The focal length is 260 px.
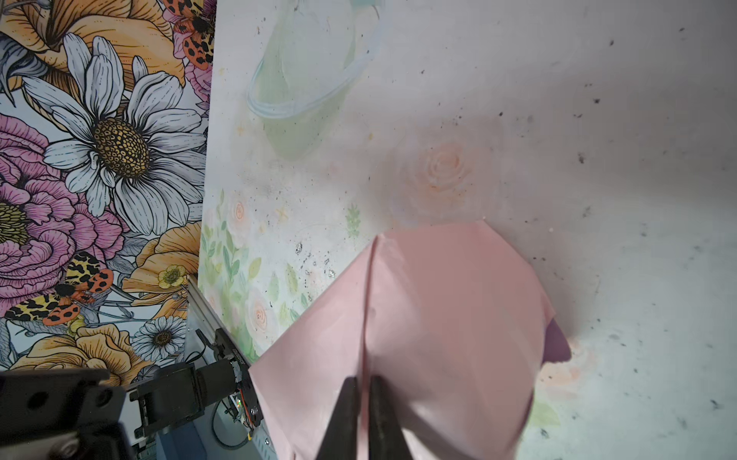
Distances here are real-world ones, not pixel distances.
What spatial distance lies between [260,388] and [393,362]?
0.081 metres

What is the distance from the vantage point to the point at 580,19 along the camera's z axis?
0.156 m

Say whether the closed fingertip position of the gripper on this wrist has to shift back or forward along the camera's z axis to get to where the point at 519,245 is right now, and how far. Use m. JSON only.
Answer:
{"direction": "forward", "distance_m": 0.087}

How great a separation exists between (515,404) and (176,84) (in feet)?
2.346

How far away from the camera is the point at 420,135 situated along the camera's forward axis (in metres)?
0.228

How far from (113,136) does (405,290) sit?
663 mm

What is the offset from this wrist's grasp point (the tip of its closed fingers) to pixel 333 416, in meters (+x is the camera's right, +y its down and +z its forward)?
(-0.007, -0.005, -0.022)

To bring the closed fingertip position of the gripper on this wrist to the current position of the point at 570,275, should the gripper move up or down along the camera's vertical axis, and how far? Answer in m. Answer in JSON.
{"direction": "up", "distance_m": 0.032}

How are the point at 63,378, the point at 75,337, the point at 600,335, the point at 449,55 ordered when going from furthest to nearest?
the point at 75,337 → the point at 449,55 → the point at 600,335 → the point at 63,378

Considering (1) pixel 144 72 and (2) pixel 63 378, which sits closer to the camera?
(2) pixel 63 378

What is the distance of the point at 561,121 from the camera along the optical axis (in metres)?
0.164

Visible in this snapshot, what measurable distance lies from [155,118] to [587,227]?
2.315 feet

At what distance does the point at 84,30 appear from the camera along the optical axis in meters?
0.426

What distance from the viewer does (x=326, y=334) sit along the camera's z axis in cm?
10.9

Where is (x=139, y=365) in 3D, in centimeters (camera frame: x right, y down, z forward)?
(-57.1, 29.3, 66.3)

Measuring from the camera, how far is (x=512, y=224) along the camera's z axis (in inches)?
7.26

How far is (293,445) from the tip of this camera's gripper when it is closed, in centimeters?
4.4

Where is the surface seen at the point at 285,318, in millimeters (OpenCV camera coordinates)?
(-114, 104, 384)

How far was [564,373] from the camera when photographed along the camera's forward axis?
6.66 inches

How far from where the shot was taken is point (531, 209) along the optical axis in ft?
0.579

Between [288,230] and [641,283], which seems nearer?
[641,283]

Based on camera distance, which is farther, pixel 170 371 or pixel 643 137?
pixel 170 371

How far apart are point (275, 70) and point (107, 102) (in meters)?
0.354

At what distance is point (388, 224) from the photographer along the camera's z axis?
0.255 m

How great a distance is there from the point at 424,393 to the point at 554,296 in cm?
13.7

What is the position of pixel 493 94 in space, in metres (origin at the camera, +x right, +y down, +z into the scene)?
(0.096, -0.102, 0.188)

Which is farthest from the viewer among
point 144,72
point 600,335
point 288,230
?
point 144,72
